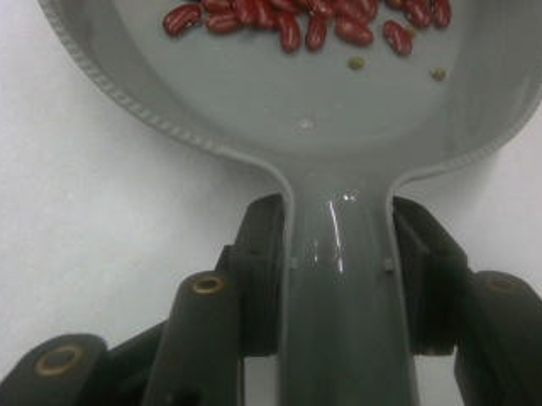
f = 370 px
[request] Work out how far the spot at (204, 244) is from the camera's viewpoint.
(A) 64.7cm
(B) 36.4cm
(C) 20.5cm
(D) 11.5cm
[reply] D
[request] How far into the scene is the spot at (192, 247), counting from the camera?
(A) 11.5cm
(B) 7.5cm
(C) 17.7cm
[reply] A
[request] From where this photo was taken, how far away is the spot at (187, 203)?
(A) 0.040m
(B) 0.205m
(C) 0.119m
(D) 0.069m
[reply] C
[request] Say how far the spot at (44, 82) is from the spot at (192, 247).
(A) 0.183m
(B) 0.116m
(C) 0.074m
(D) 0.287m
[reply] C
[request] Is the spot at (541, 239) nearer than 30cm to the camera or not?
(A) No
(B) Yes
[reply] B
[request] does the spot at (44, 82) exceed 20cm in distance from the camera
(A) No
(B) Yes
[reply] A
